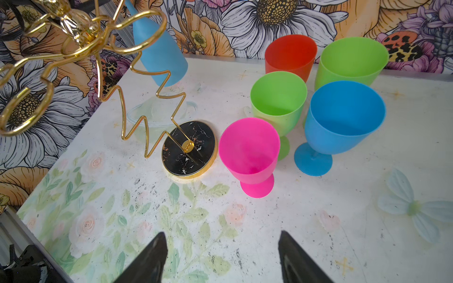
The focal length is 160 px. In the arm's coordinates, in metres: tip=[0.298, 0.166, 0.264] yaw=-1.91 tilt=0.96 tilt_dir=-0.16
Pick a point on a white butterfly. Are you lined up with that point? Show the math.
White butterfly: at (398, 203)
Spot straight below the gripper: (252, 237)
Error right in the image ≈ 0.262 m
Error up in the image ≈ 0.049 m
Image right, in the arm's axes = (cos(yaw), sin(yaw)) = (cos(-1.91), sin(-1.91)) = (-0.333, -0.943)
Image up, in the arm's axes = (-sin(yaw), cos(yaw)) = (0.943, -0.333)
Move = error right × image right + error up × image up = 0.262 × (-0.333, -0.943) + 0.049 × (0.943, -0.333) = (-0.041, -0.263) m
New position = tip + move = (0.298, 0.166) + (-0.041, -0.263) = (0.257, -0.097) m
Distance to move = √((-0.041)² + (-0.263)²) = 0.266 m
Lined up (within 0.02 m)? 0.266 ≥ 0.02, so no
